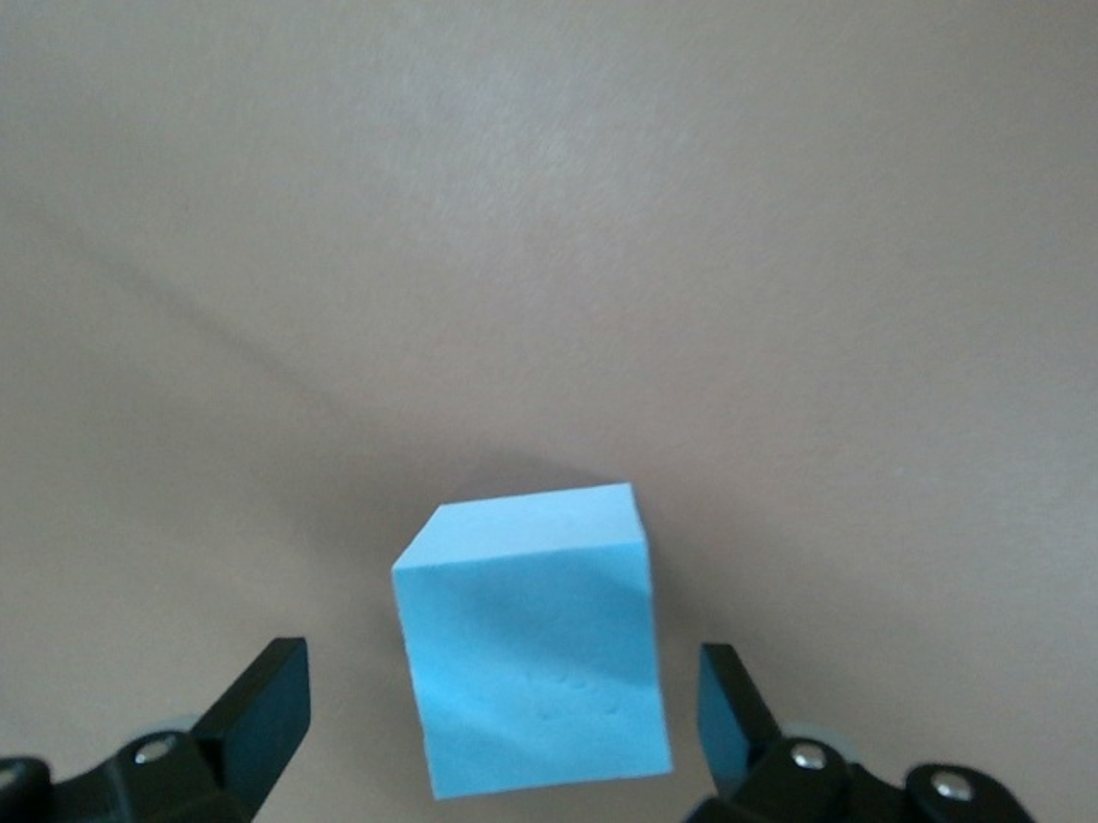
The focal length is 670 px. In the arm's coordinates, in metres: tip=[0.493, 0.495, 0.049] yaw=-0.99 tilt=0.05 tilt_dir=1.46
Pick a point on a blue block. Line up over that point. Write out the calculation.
Blue block: at (536, 638)
Going straight down, the gripper lands at: (509, 655)
Gap right in the image ≈ 0.006 m
Gap up in the image ≈ 0.008 m
Image right, in the arm's axes = (cos(yaw), sin(yaw)) = (cos(-0.99), sin(-0.99)) = (0.549, -0.836)
Image up, in the arm's axes = (-sin(yaw), cos(yaw)) = (0.836, 0.549)
Move = gap right × image right + gap up × image up = 0.006 × (0.549, -0.836) + 0.008 × (0.836, 0.549) = (0.010, -0.001) m
New position = tip + move = (0.493, 0.495) + (0.010, -0.001) = (0.503, 0.494) m
Length of the move = √(0.010² + (-0.001)²) = 0.010 m
Already lined up (within 0.02 m)? 0.010 < 0.02, so yes
